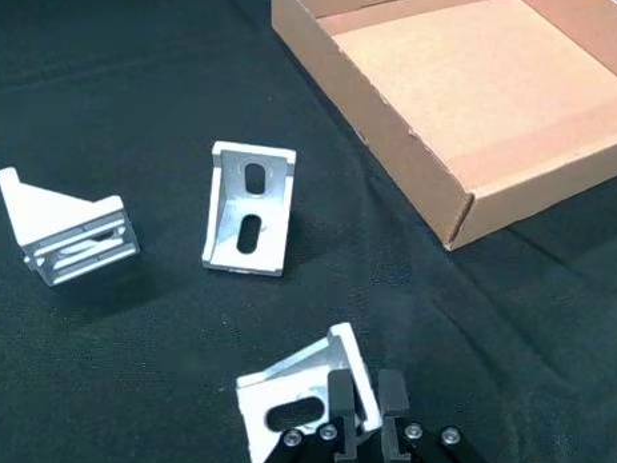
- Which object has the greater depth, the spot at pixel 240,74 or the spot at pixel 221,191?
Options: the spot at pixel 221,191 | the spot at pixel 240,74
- the spot at pixel 240,74
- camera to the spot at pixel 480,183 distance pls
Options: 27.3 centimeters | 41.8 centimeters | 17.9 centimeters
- 27.3 centimeters
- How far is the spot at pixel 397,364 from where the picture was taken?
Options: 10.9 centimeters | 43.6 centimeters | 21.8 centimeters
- 21.8 centimeters
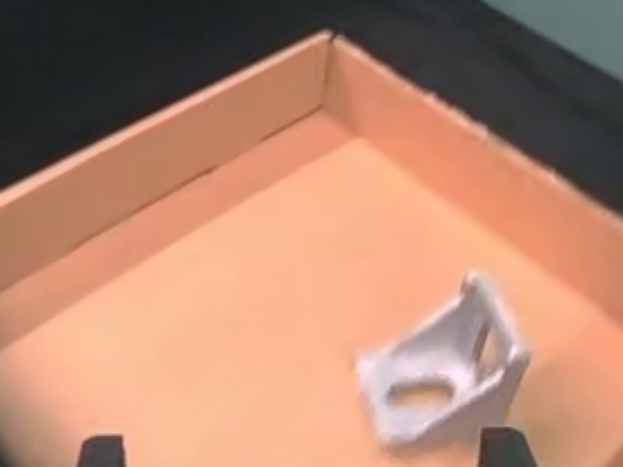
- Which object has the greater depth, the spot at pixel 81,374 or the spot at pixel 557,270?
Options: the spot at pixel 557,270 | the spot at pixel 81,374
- the spot at pixel 557,270
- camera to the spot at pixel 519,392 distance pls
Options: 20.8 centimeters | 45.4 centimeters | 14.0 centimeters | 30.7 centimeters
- 30.7 centimeters
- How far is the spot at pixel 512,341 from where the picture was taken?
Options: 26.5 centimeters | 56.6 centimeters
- 26.5 centimeters
